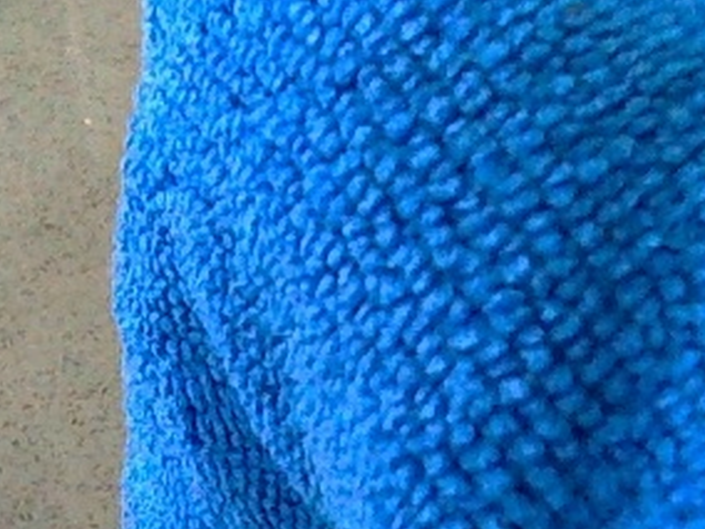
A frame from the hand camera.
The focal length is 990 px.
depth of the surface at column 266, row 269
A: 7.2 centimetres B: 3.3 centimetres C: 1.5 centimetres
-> A
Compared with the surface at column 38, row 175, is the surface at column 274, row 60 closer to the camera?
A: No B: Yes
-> B
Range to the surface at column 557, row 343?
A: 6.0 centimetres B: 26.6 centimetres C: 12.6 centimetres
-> A
